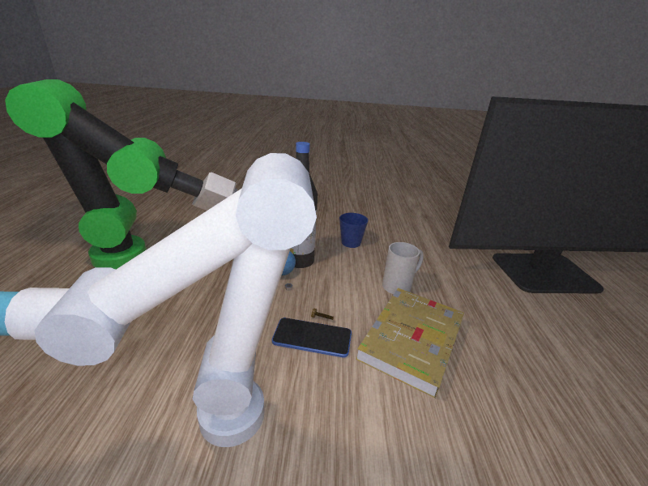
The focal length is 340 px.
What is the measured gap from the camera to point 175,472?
17.20 inches

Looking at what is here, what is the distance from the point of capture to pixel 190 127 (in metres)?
2.090

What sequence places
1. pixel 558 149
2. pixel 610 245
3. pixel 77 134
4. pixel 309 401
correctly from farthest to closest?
pixel 610 245
pixel 558 149
pixel 77 134
pixel 309 401

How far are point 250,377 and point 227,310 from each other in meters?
0.116

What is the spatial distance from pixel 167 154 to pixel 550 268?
5.204 feet

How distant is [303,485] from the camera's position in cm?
43.3

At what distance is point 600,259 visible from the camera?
980 mm

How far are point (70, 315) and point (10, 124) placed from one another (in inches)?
90.97

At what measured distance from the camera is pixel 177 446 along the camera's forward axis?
0.465m

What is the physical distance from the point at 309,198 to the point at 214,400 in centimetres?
29.6

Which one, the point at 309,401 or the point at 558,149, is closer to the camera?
the point at 309,401

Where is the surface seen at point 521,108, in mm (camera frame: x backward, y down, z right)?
(-673, -268, 392)

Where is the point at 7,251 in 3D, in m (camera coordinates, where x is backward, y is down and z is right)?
(-0.838, 0.021, -0.783)

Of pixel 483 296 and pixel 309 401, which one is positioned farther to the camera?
pixel 483 296

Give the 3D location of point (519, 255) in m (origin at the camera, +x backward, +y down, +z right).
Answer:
(-0.952, 0.035, 0.550)

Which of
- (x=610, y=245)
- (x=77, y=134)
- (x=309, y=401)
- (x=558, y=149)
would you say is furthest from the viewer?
(x=610, y=245)

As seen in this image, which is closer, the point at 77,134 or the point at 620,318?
the point at 77,134

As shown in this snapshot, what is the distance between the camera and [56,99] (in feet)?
2.010

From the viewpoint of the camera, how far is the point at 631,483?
45.9 centimetres

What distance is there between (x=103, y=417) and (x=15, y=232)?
726 millimetres

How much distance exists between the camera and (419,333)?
0.641 m

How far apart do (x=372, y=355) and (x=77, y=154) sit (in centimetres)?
69.8

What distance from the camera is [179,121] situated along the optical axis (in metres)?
2.228
